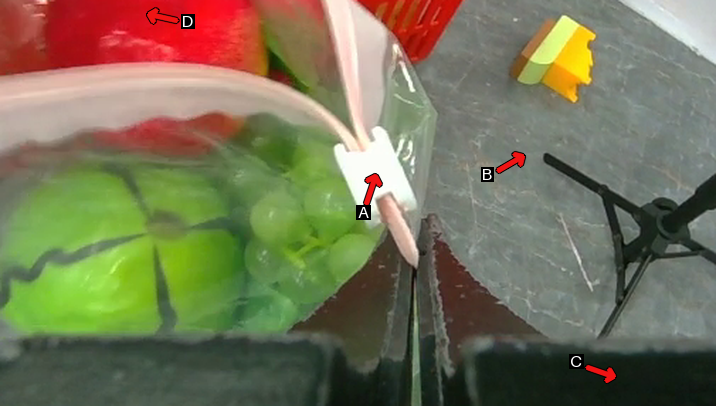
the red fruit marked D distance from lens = 18.9 centimetres
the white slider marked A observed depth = 11.5 centimetres
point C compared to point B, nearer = Point C
